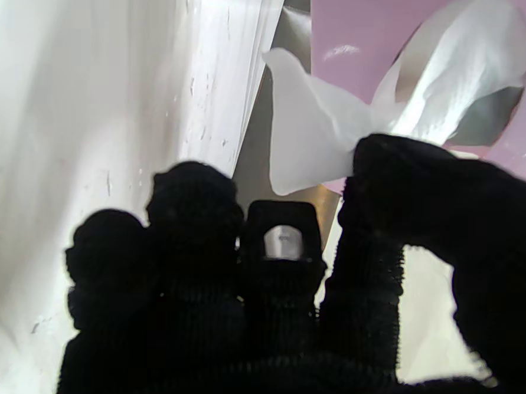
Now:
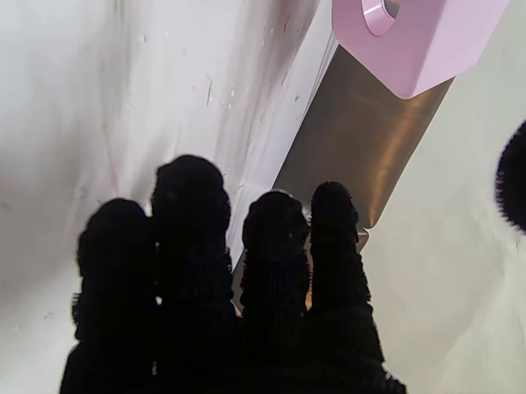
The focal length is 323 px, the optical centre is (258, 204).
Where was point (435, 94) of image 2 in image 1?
hidden
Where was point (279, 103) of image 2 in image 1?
[204, 156]
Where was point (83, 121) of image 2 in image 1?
out of view
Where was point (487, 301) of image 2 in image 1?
[437, 308]
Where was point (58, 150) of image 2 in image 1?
out of view
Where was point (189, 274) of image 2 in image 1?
on the gripper
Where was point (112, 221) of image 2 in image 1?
on the gripper
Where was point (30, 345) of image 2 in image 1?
out of view
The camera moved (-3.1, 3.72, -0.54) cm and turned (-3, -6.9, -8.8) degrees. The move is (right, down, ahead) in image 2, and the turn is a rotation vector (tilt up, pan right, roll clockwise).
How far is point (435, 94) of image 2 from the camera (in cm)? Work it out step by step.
In image 1: hidden, so can't triangulate
Depth ≈ 49.6 cm
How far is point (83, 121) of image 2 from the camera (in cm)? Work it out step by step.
In image 1: out of view, so can't triangulate
Depth ≈ 12.9 cm
